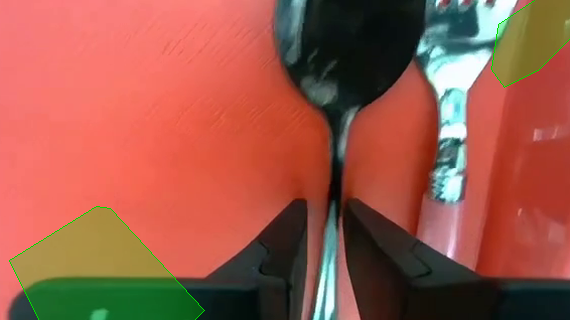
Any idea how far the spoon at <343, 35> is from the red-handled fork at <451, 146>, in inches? 1.8 in
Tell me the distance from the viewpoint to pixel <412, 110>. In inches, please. 3.8 in
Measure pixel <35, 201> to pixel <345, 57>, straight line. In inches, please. 4.3 in
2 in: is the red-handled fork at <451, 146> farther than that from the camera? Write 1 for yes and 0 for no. 1
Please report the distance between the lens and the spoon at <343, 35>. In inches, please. 3.4 in
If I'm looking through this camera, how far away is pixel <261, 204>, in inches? 4.2 in
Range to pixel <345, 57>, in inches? 3.4 in
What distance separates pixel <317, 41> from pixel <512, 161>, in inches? 2.7 in
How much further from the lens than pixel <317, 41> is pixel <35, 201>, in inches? 0.9 in
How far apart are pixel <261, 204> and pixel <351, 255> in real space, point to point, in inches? 1.3 in
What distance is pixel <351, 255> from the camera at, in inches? 3.6 in
